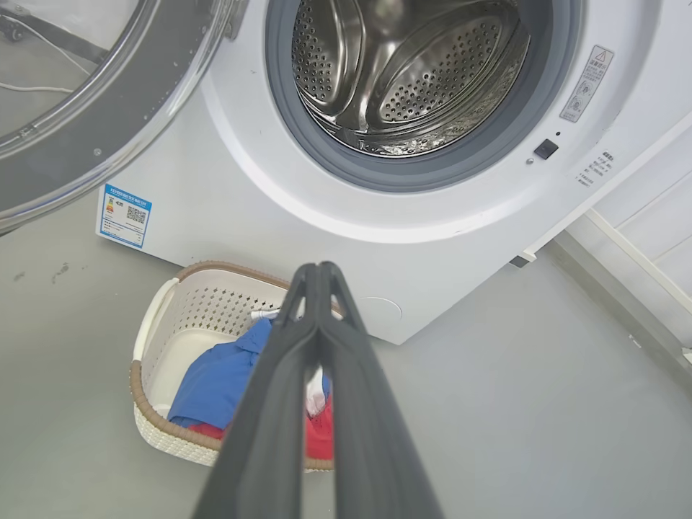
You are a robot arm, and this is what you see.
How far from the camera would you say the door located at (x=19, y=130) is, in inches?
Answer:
9.1
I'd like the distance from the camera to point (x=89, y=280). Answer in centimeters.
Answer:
52.9
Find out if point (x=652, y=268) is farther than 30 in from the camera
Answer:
Yes
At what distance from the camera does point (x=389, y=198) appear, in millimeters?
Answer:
511
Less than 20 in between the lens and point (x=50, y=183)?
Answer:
Yes
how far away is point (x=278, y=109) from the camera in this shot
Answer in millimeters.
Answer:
427
